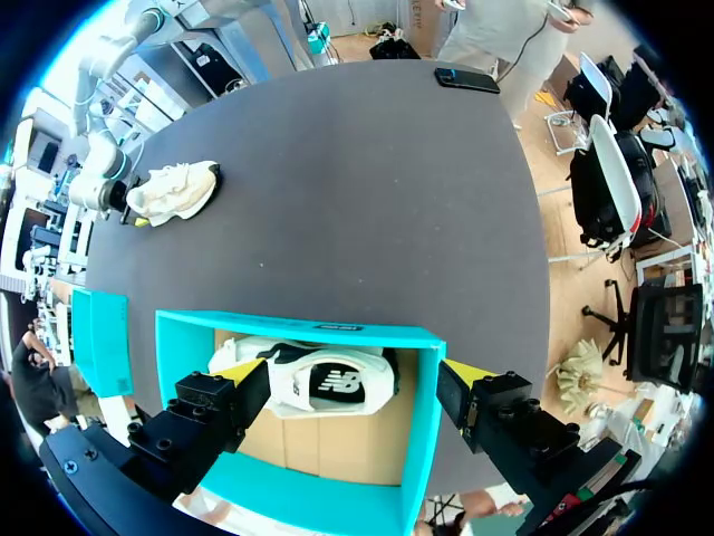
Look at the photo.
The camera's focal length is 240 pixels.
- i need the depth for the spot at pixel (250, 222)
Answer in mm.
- 399 millimetres
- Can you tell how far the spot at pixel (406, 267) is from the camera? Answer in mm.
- 345 millimetres
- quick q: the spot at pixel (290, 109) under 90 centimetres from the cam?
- yes
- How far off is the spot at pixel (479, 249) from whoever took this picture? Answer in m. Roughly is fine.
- 0.33 metres
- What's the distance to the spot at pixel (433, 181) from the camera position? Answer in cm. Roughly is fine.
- 36 centimetres
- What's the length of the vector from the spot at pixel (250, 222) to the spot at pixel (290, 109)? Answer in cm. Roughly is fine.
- 29 centimetres
